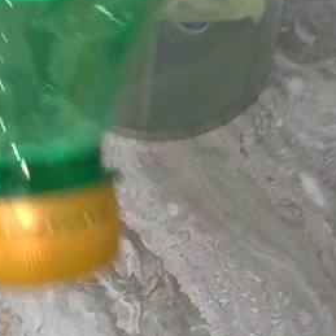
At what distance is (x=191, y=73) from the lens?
375 mm

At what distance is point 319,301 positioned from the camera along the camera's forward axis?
37.8 centimetres

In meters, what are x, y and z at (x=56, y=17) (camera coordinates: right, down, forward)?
(-0.018, -0.024, 0.077)

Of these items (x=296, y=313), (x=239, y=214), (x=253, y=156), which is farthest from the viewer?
(x=253, y=156)

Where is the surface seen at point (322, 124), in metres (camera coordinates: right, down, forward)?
(0.136, -0.039, 0.458)

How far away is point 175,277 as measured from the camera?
0.39m

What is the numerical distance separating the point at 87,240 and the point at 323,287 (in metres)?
0.33

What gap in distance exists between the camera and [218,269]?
0.39m

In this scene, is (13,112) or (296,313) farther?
(296,313)

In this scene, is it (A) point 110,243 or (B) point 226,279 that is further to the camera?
(B) point 226,279

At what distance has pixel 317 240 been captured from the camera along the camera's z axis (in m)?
0.40

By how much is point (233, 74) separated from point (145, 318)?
197 mm

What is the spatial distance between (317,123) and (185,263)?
17.5 centimetres

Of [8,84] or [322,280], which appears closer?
[8,84]

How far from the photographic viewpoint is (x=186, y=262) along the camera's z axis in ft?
1.31

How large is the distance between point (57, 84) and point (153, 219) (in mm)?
339

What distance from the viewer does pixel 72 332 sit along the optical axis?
0.38 meters

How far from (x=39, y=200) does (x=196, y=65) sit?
295mm

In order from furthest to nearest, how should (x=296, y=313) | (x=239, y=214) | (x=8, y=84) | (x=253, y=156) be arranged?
1. (x=253, y=156)
2. (x=239, y=214)
3. (x=296, y=313)
4. (x=8, y=84)

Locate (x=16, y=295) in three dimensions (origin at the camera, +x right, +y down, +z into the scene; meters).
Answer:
(-0.118, 0.098, 0.392)

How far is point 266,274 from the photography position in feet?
1.28

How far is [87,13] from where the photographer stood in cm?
7.9

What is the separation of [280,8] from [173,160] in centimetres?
15.4
